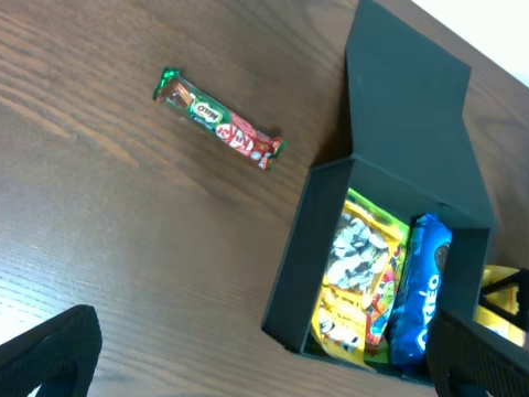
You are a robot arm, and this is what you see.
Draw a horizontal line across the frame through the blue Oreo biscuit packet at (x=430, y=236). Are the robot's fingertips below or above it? below
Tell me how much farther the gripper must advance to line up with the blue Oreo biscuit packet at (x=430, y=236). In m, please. 0.280 m
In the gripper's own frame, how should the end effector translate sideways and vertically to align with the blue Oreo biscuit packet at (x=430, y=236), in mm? 195 mm to the right / 148 mm down
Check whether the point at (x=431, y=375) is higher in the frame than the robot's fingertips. no
